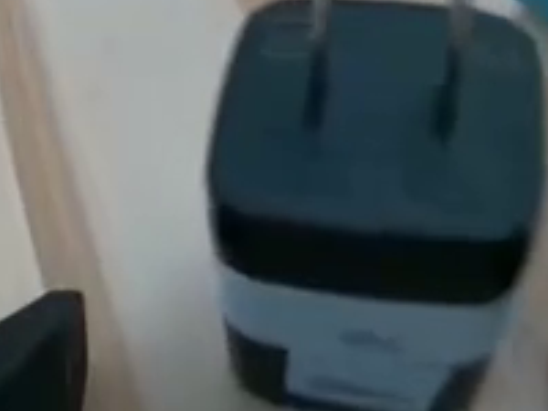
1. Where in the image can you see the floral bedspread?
I can't see the floral bedspread here.
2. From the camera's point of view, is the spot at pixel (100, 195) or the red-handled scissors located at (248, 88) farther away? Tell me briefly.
I can't tell, because I don't see any red-handled scissors.
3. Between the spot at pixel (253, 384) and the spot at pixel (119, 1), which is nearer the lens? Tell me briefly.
The spot at pixel (253, 384) sits closer.
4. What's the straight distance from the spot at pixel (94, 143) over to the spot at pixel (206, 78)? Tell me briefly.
Around 21 mm, point to point.
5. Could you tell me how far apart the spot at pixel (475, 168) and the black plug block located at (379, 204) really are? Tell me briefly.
roughly 9 mm
